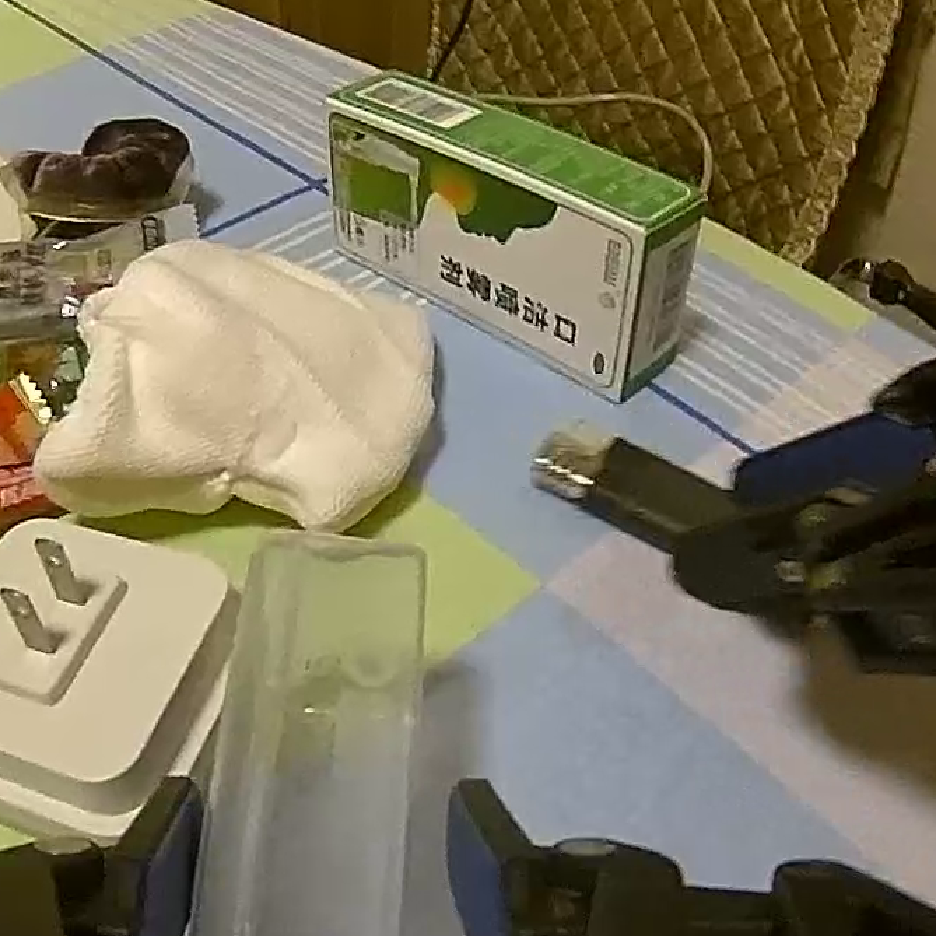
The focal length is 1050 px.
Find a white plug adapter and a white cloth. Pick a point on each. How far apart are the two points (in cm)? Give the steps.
White plug adapter: at (67, 684), depth ≈ 19.3 cm
White cloth: at (238, 375), depth ≈ 23.6 cm
Offset in the image plane ≈ 7.1 cm
Depth offset = 23.6 − 19.3 = 4.3 cm
Straight-line distance = √(offset in the image plane² + depth offset²) = √(7.1² + 4.3²) = 8.3 cm
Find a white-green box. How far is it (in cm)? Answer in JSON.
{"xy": [542, 237], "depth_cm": 26.5}
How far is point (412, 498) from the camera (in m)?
0.261
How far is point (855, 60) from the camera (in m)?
0.599
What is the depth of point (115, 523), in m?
0.258
